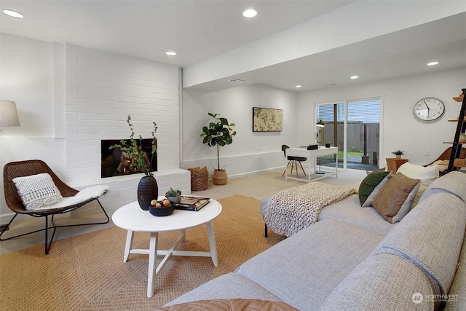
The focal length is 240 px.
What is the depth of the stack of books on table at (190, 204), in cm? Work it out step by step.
Edges: (175, 207), (210, 198)
Actual span ~ 33.5 cm
Span in pixels = sqrt((210 - 175)**2 + (207 - 198)**2) = 36 px
Distance = focal length * actual span / span in pixels = 240 * 33.5 / 36 = 223.3 cm
